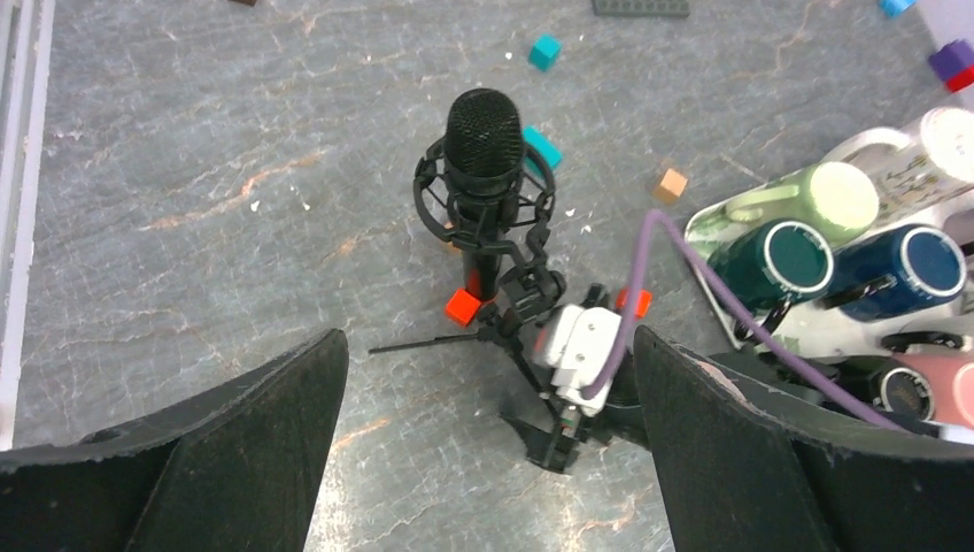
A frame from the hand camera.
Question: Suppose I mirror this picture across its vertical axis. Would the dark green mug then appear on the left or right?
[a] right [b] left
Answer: b

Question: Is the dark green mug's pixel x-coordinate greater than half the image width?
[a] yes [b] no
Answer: a

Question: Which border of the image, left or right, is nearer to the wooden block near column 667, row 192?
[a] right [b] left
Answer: a

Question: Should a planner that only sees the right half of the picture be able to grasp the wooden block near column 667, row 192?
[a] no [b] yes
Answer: b

